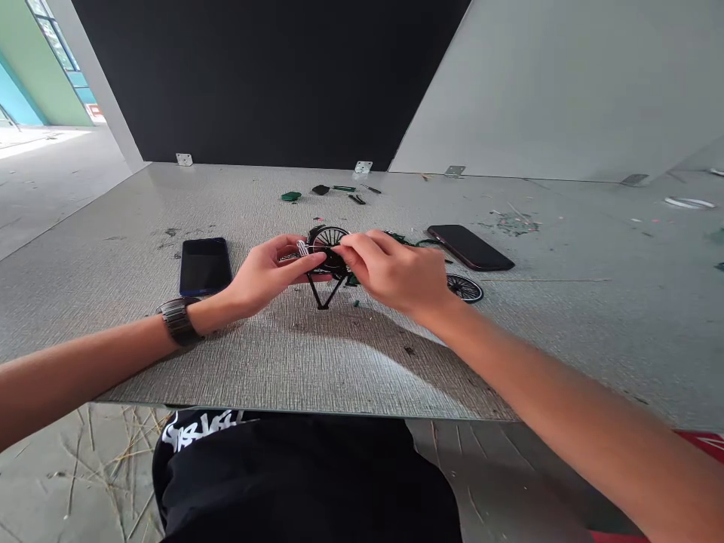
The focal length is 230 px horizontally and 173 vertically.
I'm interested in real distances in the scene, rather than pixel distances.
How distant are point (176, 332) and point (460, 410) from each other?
28.7cm

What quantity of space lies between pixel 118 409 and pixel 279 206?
3.466 ft

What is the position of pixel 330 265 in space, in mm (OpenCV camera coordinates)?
(-38, -10, 294)

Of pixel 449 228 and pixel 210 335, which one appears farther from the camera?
pixel 449 228

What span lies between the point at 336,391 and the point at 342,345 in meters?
0.061

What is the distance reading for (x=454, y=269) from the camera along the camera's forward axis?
1.529ft

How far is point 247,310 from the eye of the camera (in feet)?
0.693

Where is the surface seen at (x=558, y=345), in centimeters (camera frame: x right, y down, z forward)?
(21.9, 11.8, 39.4)

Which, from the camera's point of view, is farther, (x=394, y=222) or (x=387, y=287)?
(x=394, y=222)

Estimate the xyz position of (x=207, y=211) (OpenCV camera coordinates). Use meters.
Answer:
(-0.319, -0.174, 0.422)

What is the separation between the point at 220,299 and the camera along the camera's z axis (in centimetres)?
19.9

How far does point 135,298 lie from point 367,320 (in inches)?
12.22

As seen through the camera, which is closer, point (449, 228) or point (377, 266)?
point (377, 266)

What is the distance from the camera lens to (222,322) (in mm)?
203

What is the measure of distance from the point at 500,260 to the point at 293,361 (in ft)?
1.399

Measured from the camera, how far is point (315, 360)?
0.258 meters

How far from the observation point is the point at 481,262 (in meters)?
0.501

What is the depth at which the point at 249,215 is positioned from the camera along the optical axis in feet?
1.457

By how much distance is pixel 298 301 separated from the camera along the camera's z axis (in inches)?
12.30

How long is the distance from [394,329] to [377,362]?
0.201 ft

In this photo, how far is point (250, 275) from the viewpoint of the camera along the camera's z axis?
21.6 centimetres
